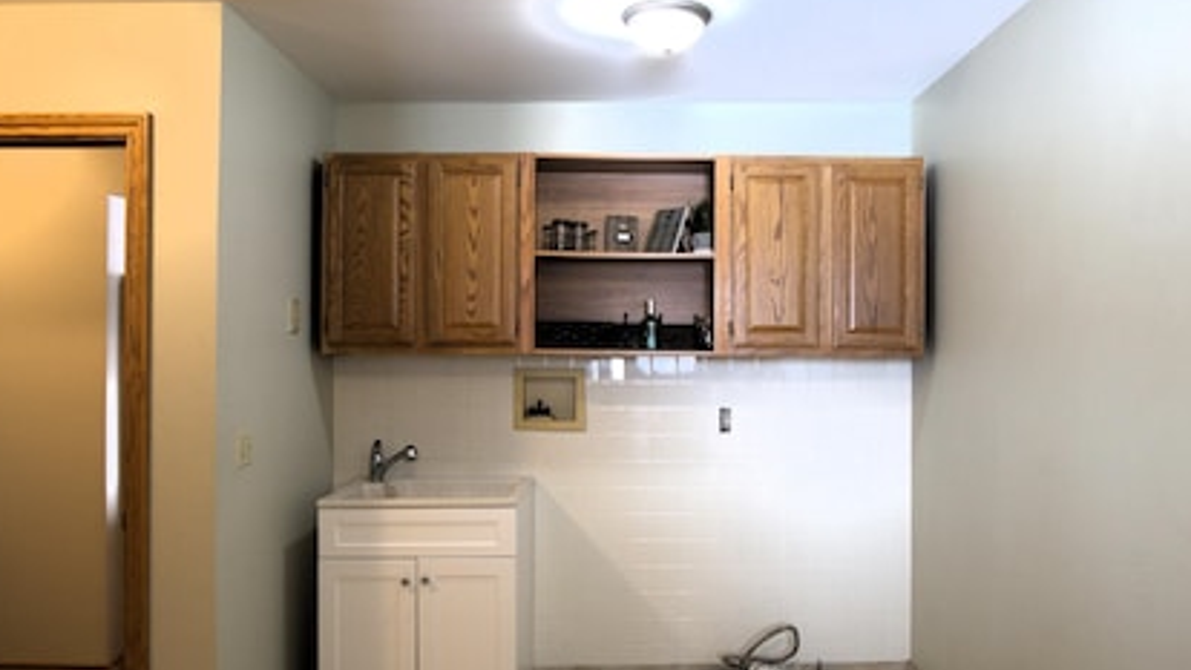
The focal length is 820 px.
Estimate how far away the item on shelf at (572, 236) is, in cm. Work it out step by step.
Edge pixels: (539, 234), (598, 234)
Real size ≈ 25.9 cm
Size in pixels = 598 − 539 = 59 px
Depth = focal length × real size ÷ size in pixels = 820 × 25.9 ÷ 59 = 360.0 cm
